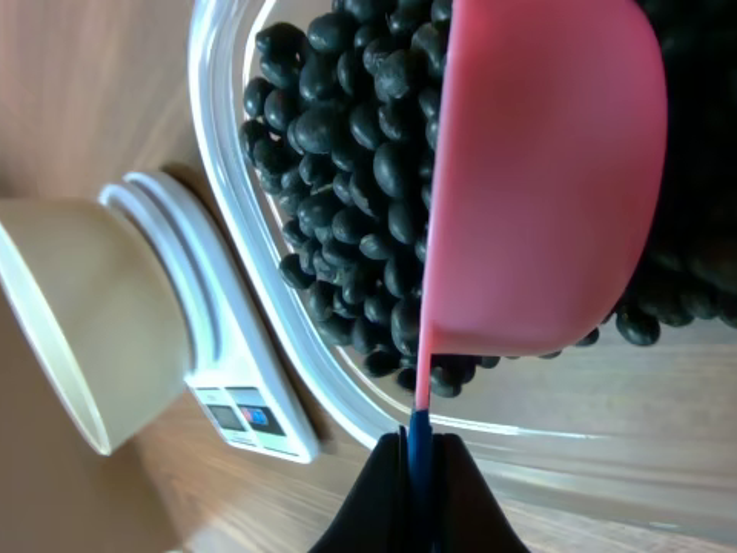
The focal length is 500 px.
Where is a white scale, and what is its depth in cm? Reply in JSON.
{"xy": [238, 383], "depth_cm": 32.9}
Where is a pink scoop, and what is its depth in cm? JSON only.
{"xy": [553, 131], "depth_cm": 7.7}
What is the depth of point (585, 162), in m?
0.078
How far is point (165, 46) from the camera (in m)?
0.280
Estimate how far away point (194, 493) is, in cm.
71.2
